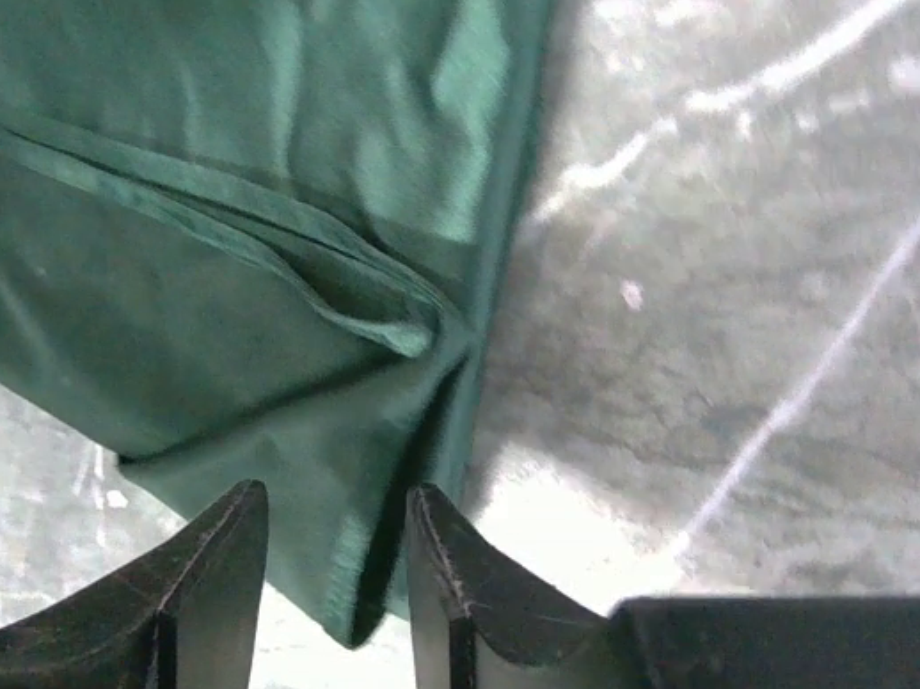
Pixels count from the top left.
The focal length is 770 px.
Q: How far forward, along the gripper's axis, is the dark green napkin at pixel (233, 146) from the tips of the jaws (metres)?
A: Something like 0.089 m.
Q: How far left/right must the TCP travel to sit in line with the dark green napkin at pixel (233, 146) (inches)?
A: Approximately 1.1 in to the left.
